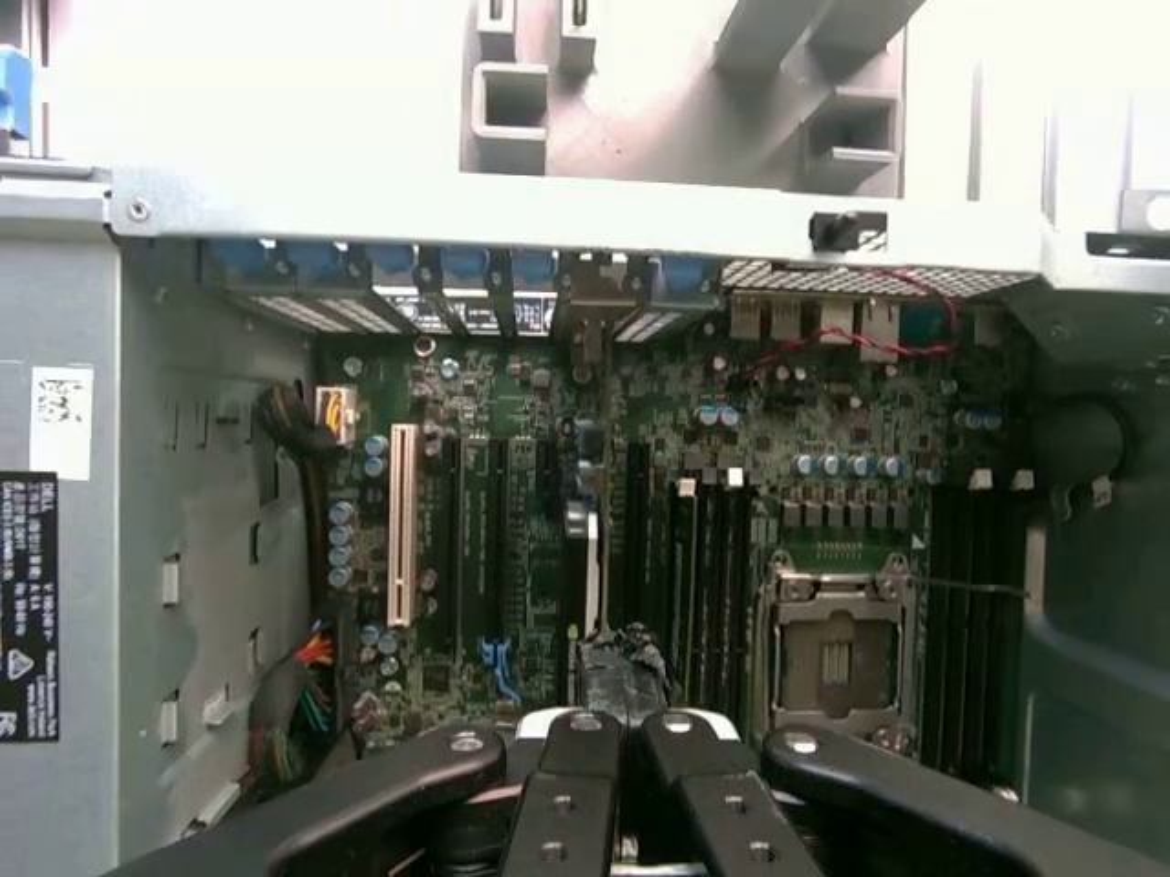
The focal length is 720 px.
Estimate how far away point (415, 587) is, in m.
0.314
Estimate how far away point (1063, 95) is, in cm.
35.5
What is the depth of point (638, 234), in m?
0.171
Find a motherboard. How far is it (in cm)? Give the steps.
Location: (721, 488)
Edges: (330, 525), (929, 523)
Span in pixels = sqrt((929 - 330)**2 + (525 - 523)**2) = 599 px
Real span ~ 27.2 cm
Distance = focal length * real span / span in pixels = 720 * 27.2 / 599 = 32.7 cm
